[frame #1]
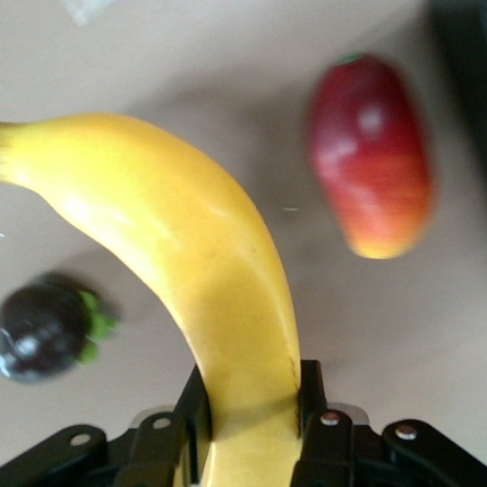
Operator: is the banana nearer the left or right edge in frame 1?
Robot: Left.
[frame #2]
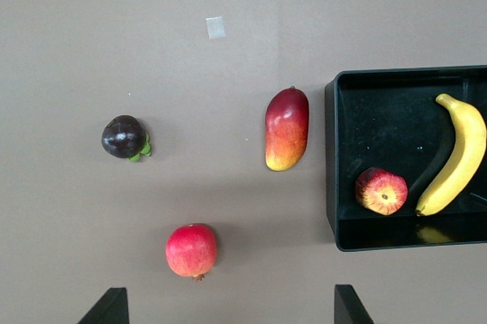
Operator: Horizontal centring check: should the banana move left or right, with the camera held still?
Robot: Left.
